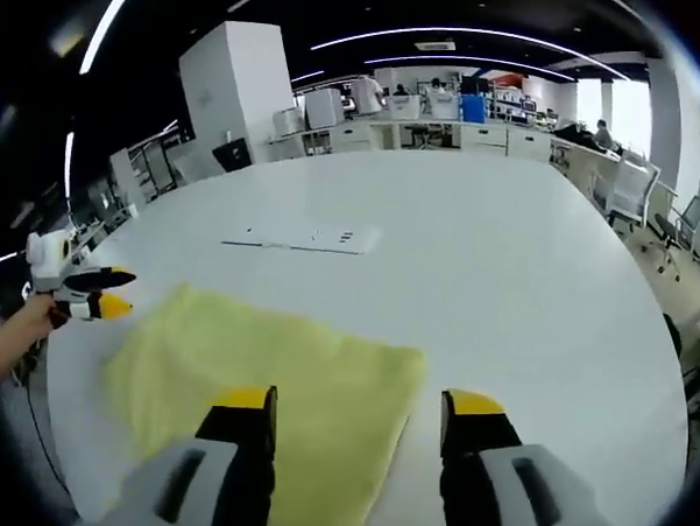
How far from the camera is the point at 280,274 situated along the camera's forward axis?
30.1cm

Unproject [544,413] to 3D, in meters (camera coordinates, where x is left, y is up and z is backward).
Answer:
(-0.143, -0.108, -0.111)

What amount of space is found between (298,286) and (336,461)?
7.61 inches

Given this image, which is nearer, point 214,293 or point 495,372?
point 495,372

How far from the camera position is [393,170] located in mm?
583

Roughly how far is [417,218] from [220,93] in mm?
2743

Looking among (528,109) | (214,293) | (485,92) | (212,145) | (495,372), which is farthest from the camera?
(485,92)

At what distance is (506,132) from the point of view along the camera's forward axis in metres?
1.439

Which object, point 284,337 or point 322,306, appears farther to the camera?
point 322,306

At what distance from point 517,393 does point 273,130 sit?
293.8cm

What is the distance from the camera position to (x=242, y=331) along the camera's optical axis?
0.735ft

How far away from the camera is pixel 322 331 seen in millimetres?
213

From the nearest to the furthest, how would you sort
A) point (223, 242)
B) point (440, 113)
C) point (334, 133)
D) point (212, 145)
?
1. point (223, 242)
2. point (440, 113)
3. point (334, 133)
4. point (212, 145)

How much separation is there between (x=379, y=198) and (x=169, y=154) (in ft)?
20.443

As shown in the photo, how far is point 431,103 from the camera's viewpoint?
165.4 centimetres

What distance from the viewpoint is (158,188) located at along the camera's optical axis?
433.4cm

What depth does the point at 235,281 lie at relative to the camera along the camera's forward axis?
306mm

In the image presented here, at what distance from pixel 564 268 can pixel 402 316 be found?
0.735ft

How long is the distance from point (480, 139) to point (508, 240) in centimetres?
178.8

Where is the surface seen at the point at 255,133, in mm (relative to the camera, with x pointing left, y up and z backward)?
(996, 1376, -2196)

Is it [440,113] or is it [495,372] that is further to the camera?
[440,113]

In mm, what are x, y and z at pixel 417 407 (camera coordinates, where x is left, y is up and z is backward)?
(-48, -101, -146)

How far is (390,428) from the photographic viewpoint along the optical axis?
0.131 m
